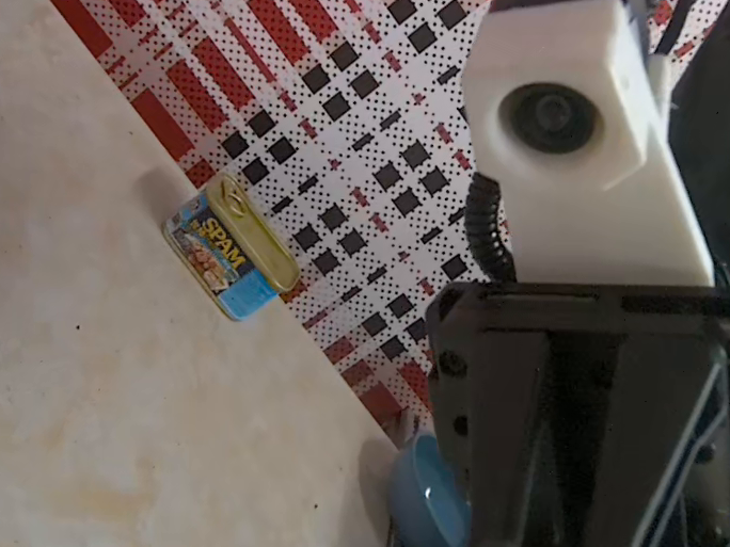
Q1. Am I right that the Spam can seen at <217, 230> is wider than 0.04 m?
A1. Yep.

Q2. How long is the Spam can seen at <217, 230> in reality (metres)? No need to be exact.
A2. 0.09 m or so.

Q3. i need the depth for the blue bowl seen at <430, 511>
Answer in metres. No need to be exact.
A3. I'd estimate 0.57 m.

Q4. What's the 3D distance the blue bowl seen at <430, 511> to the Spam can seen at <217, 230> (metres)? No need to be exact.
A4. Roughly 0.27 m.

